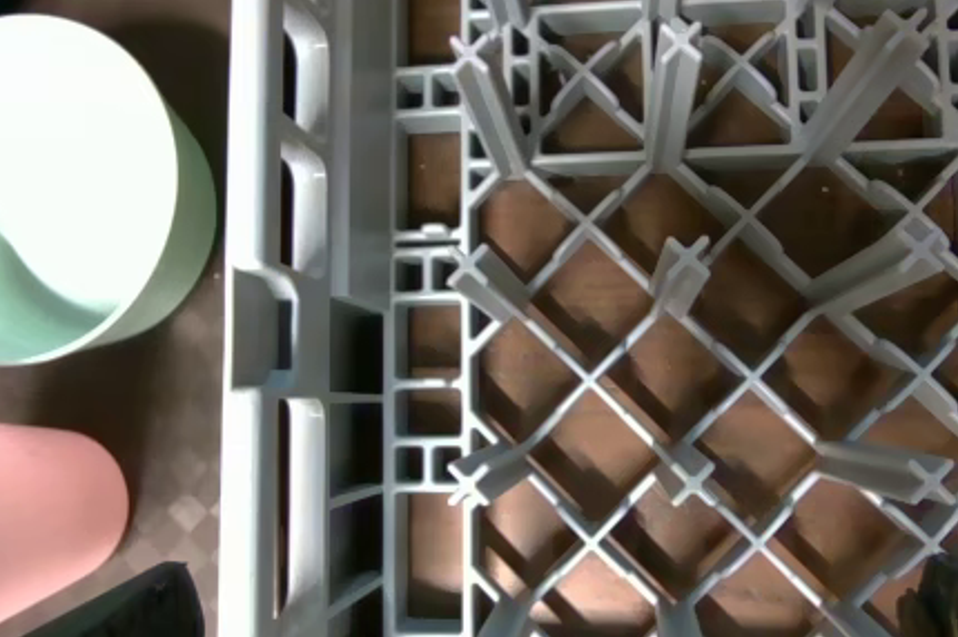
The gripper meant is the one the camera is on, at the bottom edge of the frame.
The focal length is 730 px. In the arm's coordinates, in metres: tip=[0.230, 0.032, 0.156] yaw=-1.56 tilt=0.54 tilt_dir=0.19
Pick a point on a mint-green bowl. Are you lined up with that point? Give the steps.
Mint-green bowl: pixel (36, 201)
Where the gripper would land: (593, 499)
Offset right in the image ≈ -0.220 m
Offset up in the image ≈ 0.114 m
Image right, in the arm's axes = (cos(yaw), sin(yaw)) = (cos(-1.56), sin(-1.56)) = (0.011, -1.000)
Image up, in the arm's axes = (-sin(yaw), cos(yaw)) = (1.000, 0.011)
Move = offset right × image right + offset up × image up = -0.220 × (0.011, -1.000) + 0.114 × (1.000, 0.011) = (0.112, 0.221) m
Goal = tip + move = (0.230, 0.032) + (0.112, 0.221) = (0.342, 0.253) m
Distance to move = √(0.112² + 0.221²) = 0.248 m
Lined up (within 0.02 m)? 0.248 ≥ 0.02, so no
